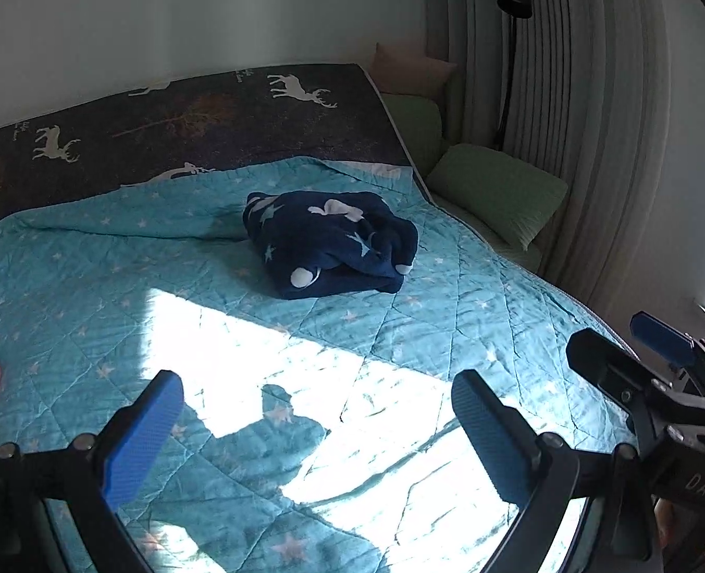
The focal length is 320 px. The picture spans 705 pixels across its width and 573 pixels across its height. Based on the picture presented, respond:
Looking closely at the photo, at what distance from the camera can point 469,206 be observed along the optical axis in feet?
3.449

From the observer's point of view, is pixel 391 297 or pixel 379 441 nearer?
pixel 379 441

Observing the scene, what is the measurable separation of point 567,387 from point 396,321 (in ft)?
0.789

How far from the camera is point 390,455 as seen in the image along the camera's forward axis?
0.238 meters

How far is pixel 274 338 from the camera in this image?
0.352 metres

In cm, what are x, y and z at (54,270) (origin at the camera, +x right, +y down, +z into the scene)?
(-67.3, -3.8, 50.3)

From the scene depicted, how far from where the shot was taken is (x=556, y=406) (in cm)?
29.1

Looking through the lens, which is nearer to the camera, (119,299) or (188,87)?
(119,299)

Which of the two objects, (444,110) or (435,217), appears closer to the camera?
(435,217)

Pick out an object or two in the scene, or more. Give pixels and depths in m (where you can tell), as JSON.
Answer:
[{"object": "dark deer-print cover", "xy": [184, 116], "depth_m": 0.838}, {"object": "turquoise quilt", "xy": [70, 288]}, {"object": "curtain", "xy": [606, 110]}, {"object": "navy blanket", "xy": [333, 243], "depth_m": 0.383}]

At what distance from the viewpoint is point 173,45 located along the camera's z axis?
0.800 m

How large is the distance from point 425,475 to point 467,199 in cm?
101.3

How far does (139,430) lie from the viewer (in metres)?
0.070

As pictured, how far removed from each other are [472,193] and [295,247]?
88.3 cm

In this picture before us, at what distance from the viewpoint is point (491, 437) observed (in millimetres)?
78

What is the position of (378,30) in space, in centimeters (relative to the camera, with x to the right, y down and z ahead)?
(14.6, -111.6, 108.8)

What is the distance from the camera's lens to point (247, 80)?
953 millimetres

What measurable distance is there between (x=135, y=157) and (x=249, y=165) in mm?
365
